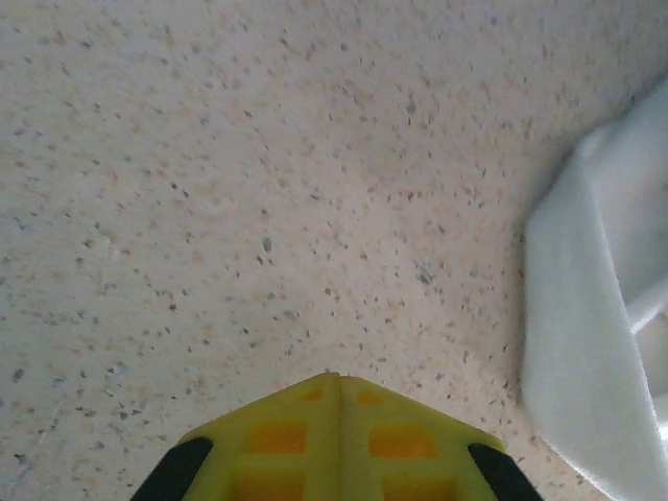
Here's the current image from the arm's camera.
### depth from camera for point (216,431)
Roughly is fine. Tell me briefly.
Approximately 66 millimetres.

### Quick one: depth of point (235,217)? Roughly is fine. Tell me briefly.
Around 155 millimetres.

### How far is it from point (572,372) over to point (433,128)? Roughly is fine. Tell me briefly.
roughly 116 millimetres

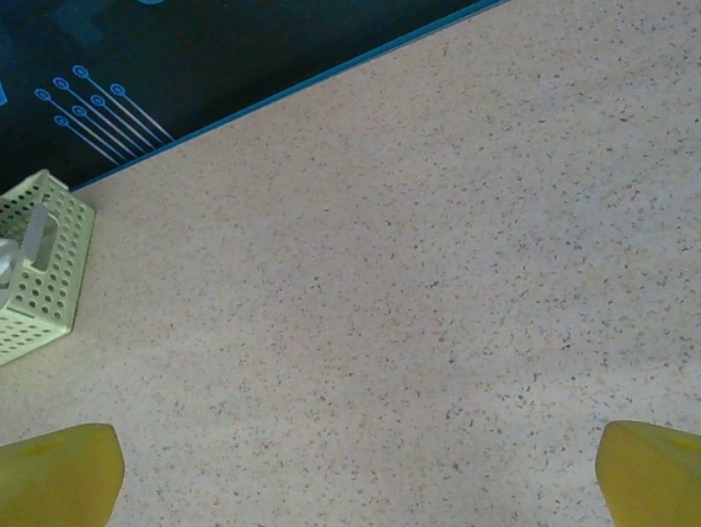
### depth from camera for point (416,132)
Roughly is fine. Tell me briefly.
Approximately 441 millimetres.

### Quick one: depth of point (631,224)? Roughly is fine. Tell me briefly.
Around 311 millimetres.

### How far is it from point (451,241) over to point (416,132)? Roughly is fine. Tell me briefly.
roughly 126 millimetres

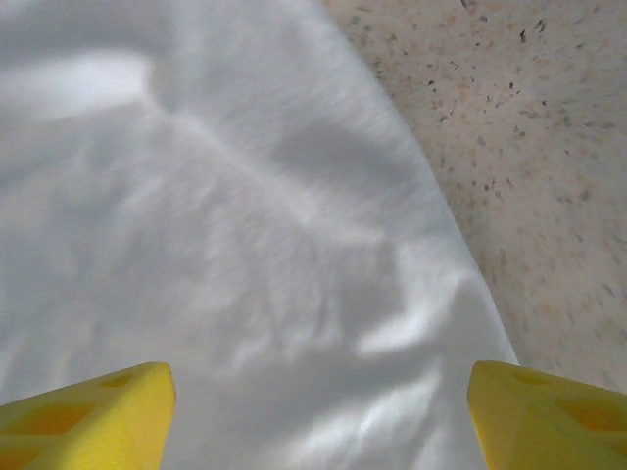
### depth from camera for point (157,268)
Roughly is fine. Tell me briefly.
Approximately 209 millimetres.

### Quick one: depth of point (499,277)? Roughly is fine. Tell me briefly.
Around 153 millimetres.

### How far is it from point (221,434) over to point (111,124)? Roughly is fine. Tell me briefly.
roughly 180 millimetres

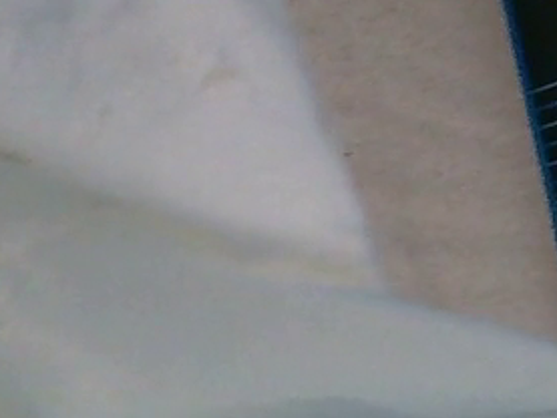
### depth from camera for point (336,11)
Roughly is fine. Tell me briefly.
Approximately 510 millimetres.

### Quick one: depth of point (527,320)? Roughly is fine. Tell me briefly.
Around 616 millimetres.

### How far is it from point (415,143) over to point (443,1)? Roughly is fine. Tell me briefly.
roughly 166 millimetres

